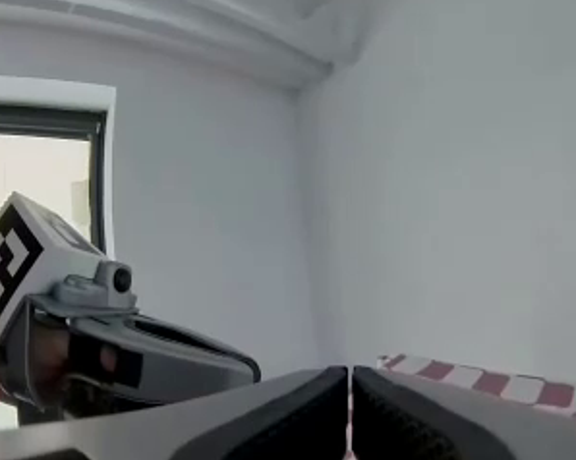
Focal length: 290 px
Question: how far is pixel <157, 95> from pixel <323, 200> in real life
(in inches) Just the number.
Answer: 39.3

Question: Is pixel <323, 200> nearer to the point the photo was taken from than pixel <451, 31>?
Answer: No.

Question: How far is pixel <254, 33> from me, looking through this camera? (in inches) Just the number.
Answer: 49.0

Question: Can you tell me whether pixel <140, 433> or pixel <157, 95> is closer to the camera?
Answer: pixel <140, 433>

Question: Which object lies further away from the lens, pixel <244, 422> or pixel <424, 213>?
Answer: pixel <424, 213>

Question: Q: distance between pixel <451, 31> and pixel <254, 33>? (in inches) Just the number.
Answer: 35.9

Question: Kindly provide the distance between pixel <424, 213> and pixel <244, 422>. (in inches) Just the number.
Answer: 49.9

